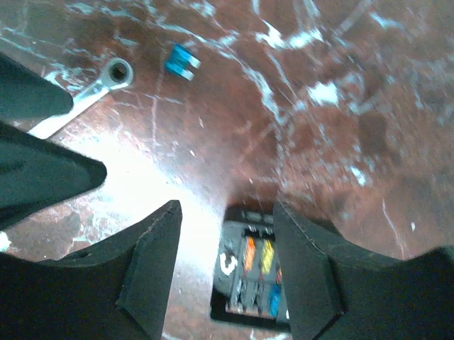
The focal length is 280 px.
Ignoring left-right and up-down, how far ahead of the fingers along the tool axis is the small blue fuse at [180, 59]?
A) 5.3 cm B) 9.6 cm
B
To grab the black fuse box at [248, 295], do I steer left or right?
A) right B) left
A
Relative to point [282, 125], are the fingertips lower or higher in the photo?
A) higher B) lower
B
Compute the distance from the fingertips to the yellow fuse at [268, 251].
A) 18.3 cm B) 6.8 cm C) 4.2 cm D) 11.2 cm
B
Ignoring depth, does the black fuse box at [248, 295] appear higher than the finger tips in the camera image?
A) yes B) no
B
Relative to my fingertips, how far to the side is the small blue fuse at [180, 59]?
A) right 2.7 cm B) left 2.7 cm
B
